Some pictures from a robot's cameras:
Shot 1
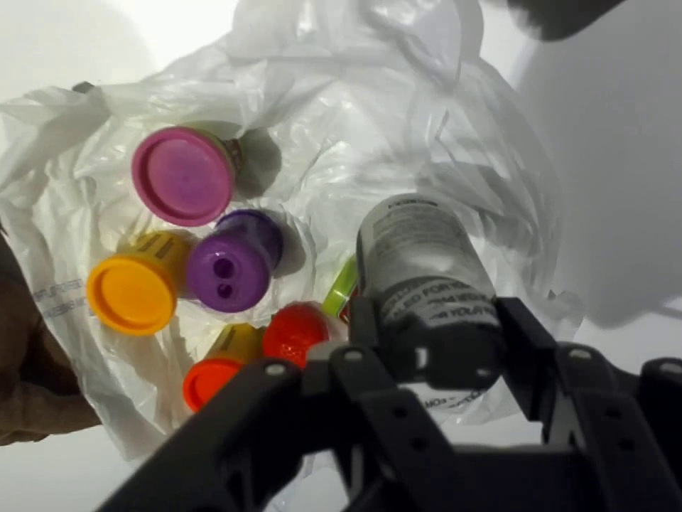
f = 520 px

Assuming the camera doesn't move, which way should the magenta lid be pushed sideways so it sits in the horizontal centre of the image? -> right
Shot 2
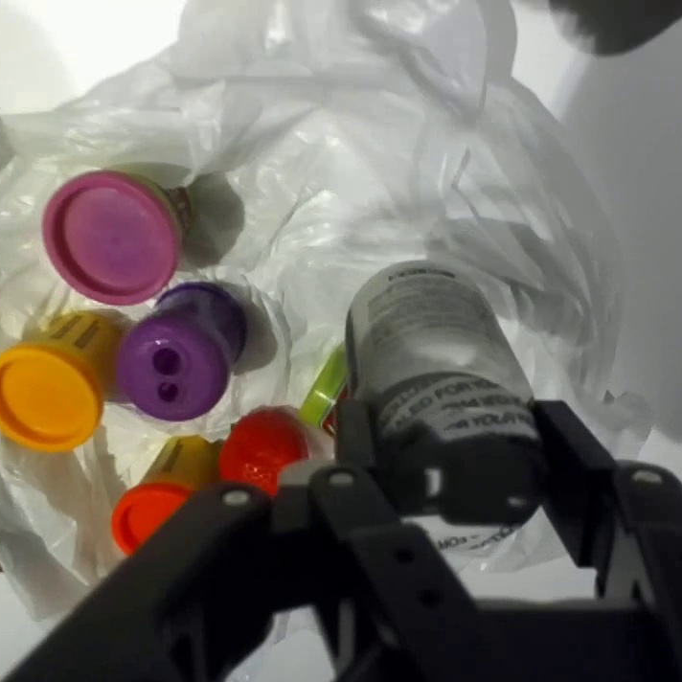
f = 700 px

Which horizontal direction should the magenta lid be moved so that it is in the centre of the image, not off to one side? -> right
